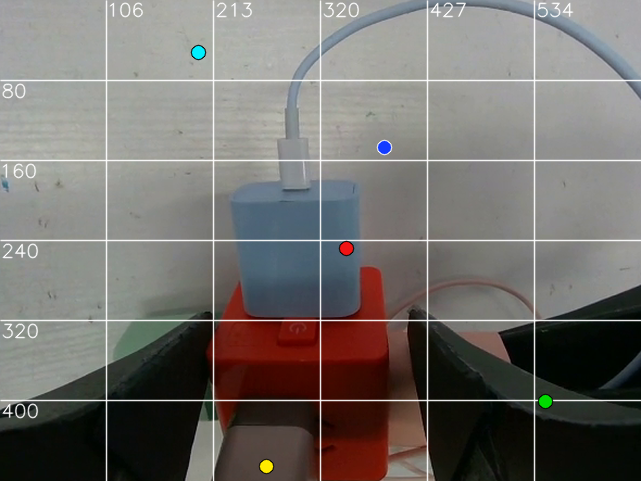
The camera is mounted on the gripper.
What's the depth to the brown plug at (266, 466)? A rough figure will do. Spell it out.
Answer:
Eleven centimetres
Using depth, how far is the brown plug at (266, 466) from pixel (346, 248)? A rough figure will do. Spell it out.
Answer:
Seven centimetres
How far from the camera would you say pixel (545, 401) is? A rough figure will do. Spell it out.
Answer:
Seven centimetres
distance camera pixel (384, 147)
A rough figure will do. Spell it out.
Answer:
Twenty-one centimetres
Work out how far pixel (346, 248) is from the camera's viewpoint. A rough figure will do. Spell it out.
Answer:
Fourteen centimetres
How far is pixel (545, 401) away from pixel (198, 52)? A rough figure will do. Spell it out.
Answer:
Eighteen centimetres
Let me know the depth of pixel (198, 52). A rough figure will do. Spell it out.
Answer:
Eighteen centimetres
